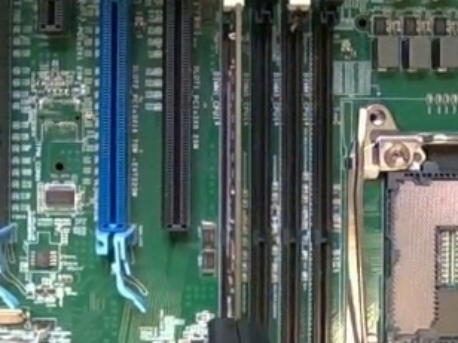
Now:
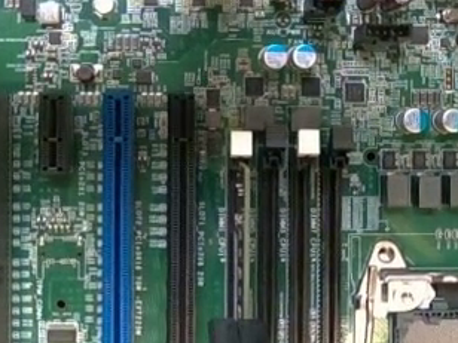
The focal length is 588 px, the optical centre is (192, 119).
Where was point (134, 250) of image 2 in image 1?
[130, 112]
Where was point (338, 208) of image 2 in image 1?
[329, 69]
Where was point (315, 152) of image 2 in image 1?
[307, 5]
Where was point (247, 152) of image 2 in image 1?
[239, 2]
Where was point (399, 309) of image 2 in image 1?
[390, 168]
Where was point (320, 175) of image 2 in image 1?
[312, 39]
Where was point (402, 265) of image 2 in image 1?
[393, 127]
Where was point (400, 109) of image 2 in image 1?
out of view
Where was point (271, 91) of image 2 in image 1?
out of view
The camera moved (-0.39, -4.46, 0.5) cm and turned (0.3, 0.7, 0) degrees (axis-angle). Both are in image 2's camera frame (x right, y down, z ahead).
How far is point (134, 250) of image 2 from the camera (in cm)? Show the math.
Same point in image 1: (130, 112)
Lens distortion: small
Corrected for the turn = (130, 112) rotated by (-0.3, -0.7, 0) degrees = (123, 115)
Shift in y = 115 - 250 = -135 px
Pixels from centre = 115 - 119 = -4 px
Depth = (focal length * move down - pixels from centre * move ahead) / shift = (588 * (-4.46) - (-4) * 0.5) / (-135) = (-2622.48 - (-2)) / (-135) = -2620.48 / (-135) = 19.4 cm
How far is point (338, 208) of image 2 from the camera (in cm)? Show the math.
Same point in image 1: (329, 69)
Lens distortion: small
Corrected for the turn = (329, 69) rotated by (-0.3, -0.7, 0) degrees = (321, 72)
Shift in y = 72 - 208 = -136 px
Pixels from centre = 72 - 119 = -47 px
Depth = (focal length * move down - pixels from centre * move ahead) / shift = (588 * (-4.46) - (-47) * 0.5) / (-136) = (-2622.48 - (-23.5)) / (-136) = -2598.98 / (-136) = 19.1 cm
